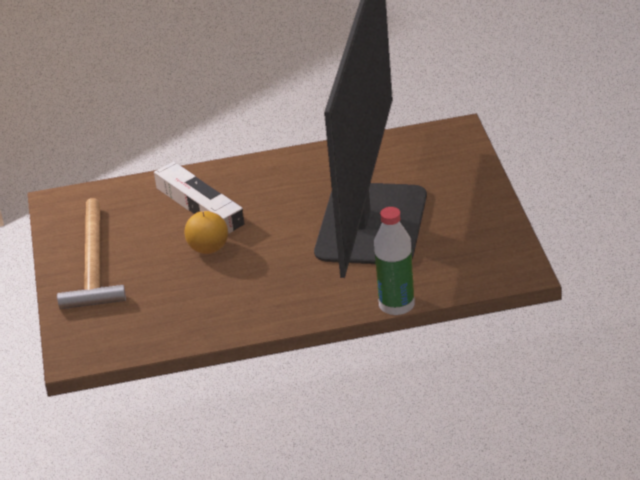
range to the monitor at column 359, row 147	9.0 feet
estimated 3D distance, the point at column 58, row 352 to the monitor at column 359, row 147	1.9 feet
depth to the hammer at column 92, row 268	9.4 feet
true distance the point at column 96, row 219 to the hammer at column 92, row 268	0.5 feet
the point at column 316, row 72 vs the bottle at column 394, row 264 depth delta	6.1 feet
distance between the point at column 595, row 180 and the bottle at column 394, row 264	4.9 feet
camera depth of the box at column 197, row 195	9.8 feet
